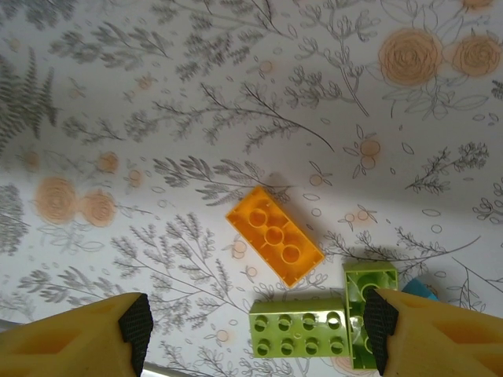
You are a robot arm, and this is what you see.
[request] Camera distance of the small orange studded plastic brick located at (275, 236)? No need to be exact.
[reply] 20 centimetres.
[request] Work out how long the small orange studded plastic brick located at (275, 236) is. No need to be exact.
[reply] 6 centimetres.
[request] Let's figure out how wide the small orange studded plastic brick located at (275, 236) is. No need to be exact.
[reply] 3 centimetres.
